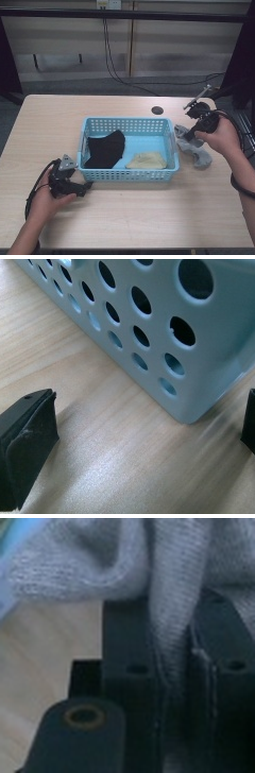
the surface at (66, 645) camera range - 21.8 cm.
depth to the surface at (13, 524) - 21.1 cm.
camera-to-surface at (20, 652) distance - 21.8 cm.
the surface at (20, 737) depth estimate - 22.0 cm.
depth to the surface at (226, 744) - 8.0 cm.
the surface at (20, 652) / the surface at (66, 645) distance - 1.9 cm.
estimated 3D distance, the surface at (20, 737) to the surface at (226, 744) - 15.4 cm.
